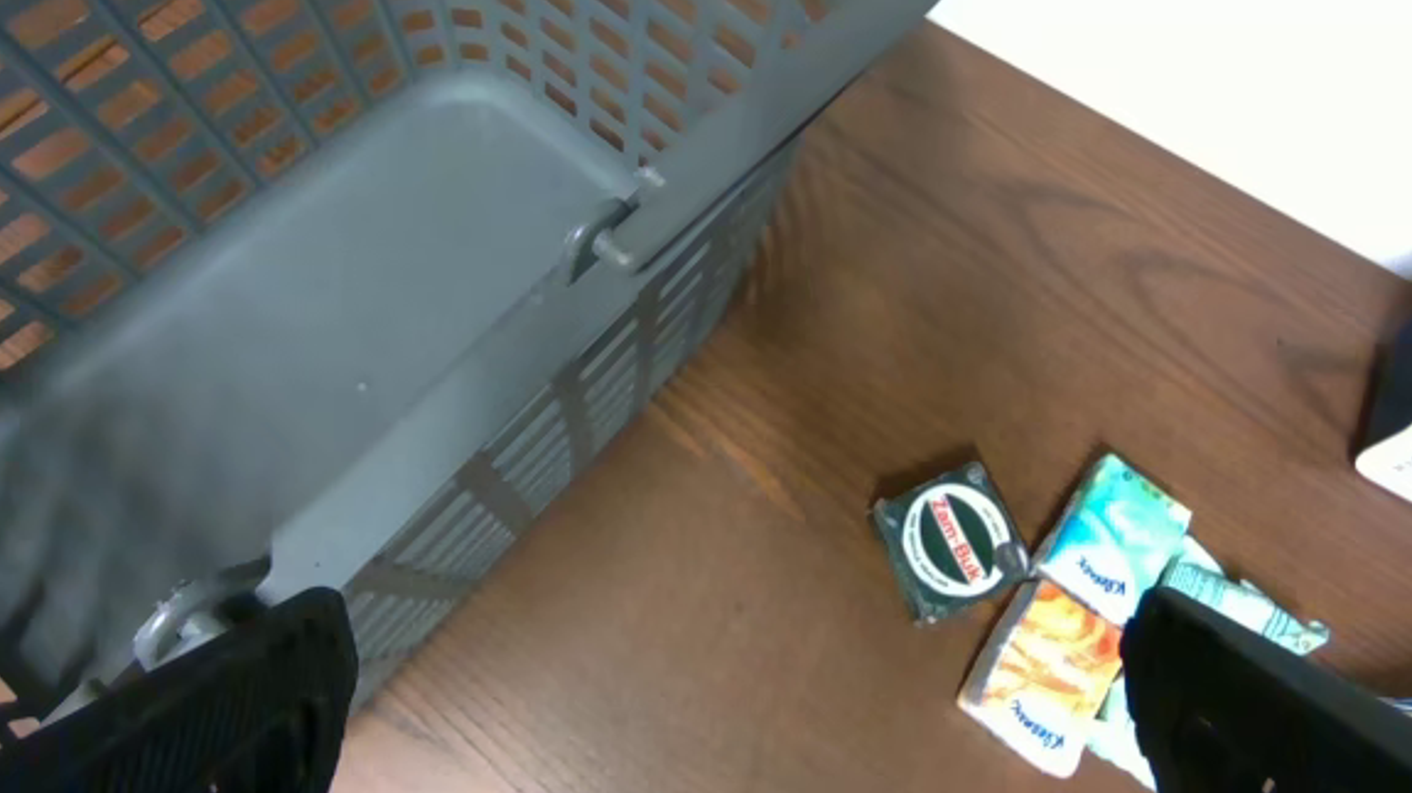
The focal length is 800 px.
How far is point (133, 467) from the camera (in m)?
0.378
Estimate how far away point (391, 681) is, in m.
0.375
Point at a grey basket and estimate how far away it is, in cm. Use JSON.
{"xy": [369, 148], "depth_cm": 45.0}
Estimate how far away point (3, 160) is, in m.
0.302
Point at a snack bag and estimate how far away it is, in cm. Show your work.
Pixel: (1047, 669)
Edge pixels: (1008, 745), (1086, 609)
Size in the image = √((1086 - 1008)² + (745 - 609)²) = 157 px
Physical size ≈ 7.4 cm
Distance = focal length · physical size / size in the image = 800 · 7.4 / 157 = 37.7 cm
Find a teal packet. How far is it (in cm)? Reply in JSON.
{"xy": [1106, 553], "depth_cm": 39.7}
